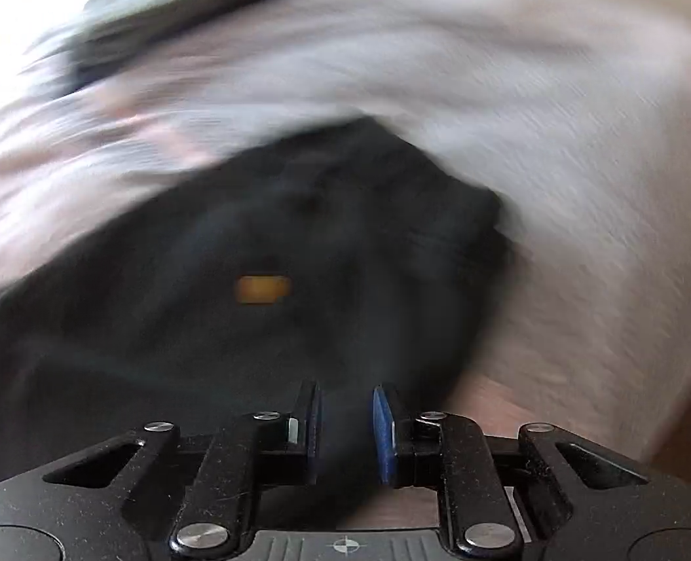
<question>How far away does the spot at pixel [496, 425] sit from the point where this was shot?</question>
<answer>21.7 centimetres</answer>
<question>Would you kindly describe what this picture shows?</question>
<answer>A blurry view from above a black two-fingered gripper shows a dark piece of fabric with a small orange-yellow patch lying on pale, rumpled cloth.</answer>
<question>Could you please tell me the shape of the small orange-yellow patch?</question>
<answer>Roughly rectangular</answer>
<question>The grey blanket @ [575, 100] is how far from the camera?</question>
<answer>34.3 centimetres</answer>
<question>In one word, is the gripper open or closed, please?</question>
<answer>Open</answer>
